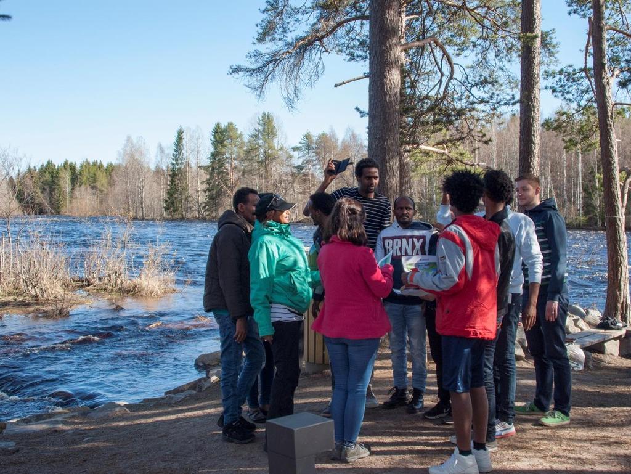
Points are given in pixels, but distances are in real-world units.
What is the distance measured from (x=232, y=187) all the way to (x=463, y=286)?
178 feet

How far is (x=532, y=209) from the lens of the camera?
16.1 feet

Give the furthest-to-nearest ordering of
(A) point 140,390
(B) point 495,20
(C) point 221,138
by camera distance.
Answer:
(C) point 221,138 > (B) point 495,20 > (A) point 140,390

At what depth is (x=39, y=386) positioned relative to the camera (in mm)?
9039

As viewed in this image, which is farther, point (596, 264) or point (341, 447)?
point (596, 264)

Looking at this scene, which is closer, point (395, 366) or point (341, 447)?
point (341, 447)

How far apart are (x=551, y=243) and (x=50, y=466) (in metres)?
4.34

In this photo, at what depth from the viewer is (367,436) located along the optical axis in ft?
15.0

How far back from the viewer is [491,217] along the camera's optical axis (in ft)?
13.8

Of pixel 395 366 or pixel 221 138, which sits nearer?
pixel 395 366

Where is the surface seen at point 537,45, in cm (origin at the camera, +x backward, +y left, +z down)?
(-948, -353, -304)

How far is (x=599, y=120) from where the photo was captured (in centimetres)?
1114

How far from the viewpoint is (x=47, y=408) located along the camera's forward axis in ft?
25.9

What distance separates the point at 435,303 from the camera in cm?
496

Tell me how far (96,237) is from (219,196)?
26.4m

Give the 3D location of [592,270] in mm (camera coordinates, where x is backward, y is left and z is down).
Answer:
(-23141, -10734, 1313)

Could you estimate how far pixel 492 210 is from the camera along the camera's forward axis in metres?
4.23

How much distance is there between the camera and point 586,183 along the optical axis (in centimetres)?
5028

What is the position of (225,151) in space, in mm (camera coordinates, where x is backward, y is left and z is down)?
(-56250, 8446, -8011)

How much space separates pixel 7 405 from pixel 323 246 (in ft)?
20.9

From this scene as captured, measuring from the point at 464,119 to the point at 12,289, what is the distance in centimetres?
1246

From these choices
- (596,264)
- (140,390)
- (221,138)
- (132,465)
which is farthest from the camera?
(221,138)

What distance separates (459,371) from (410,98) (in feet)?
29.2
